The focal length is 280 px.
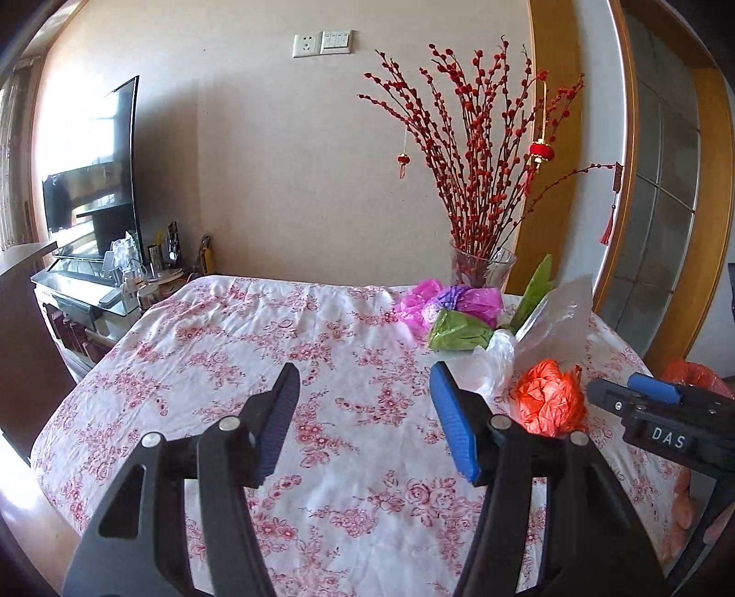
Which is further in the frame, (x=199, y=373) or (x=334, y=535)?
(x=199, y=373)

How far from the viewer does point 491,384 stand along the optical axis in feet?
0.699

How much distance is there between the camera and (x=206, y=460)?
0.182ft

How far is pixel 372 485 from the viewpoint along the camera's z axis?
0.152 metres

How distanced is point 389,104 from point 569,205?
0.579m

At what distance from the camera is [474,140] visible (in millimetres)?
330

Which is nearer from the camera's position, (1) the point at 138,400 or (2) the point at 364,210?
(1) the point at 138,400

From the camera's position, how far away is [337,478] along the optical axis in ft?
0.510

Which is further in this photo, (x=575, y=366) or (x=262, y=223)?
(x=262, y=223)

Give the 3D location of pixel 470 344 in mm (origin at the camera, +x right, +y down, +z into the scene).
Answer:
(102, 44, 261)

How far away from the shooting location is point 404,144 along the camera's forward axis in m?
0.661

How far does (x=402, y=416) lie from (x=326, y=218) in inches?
26.93

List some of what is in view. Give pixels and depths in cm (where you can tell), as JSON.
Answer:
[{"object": "green bag", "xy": [459, 331], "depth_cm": 25.6}, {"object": "flowered tablecloth", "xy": [257, 348], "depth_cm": 26.4}, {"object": "red-lined waste basket", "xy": [698, 372]}, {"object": "clear bag", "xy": [556, 316]}, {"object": "cluttered cabinet", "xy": [92, 285]}, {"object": "orange bag", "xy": [549, 404], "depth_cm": 17.7}]

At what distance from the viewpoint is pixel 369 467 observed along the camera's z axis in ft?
0.539

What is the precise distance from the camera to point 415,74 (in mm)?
558

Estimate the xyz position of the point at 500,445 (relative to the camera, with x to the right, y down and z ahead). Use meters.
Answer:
(0.039, 0.042, 0.066)

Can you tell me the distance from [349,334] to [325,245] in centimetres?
58.2

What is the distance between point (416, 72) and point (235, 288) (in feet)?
2.258
